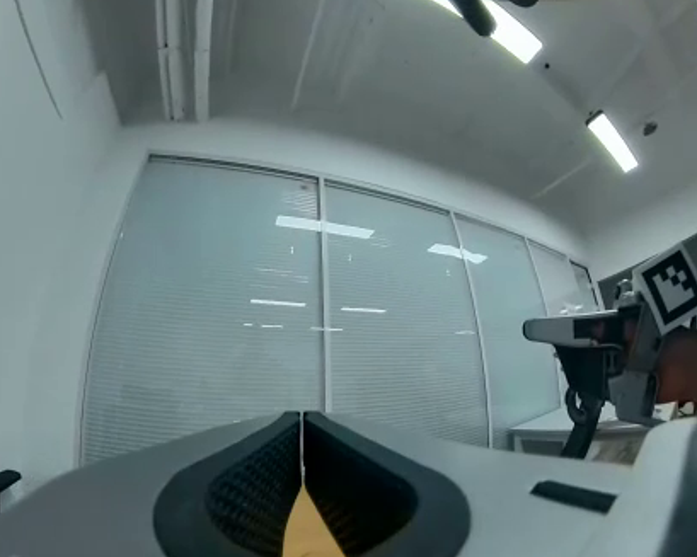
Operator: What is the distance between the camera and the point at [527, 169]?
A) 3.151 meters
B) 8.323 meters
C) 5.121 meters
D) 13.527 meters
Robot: A)
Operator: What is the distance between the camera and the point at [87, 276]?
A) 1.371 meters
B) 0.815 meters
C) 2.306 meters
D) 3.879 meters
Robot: B)
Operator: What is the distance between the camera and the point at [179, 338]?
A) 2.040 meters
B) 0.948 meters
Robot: B)
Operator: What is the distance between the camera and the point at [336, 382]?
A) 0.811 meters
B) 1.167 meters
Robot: B)
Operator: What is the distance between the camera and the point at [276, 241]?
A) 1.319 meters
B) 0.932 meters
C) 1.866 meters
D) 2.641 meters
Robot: A)
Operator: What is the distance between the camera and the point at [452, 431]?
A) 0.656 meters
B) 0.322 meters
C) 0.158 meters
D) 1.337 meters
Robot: D)
